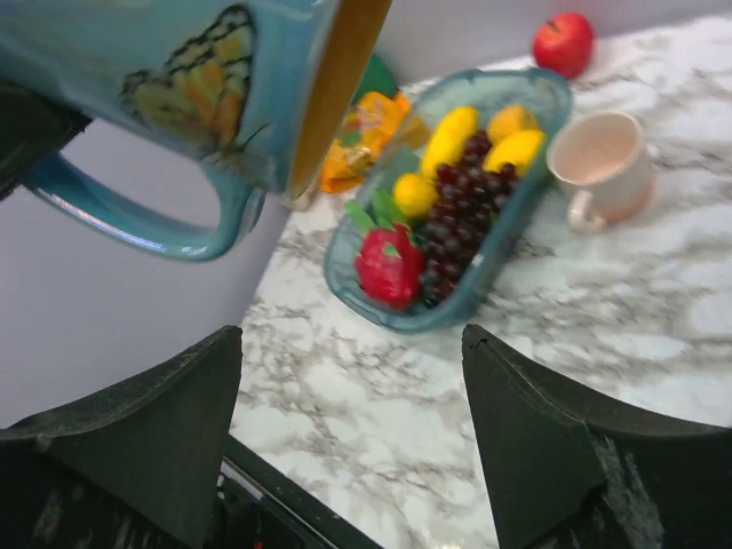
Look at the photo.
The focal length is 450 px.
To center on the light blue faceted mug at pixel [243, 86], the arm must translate left.
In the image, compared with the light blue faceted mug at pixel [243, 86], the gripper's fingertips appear lower.
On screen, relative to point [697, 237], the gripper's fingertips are lower.
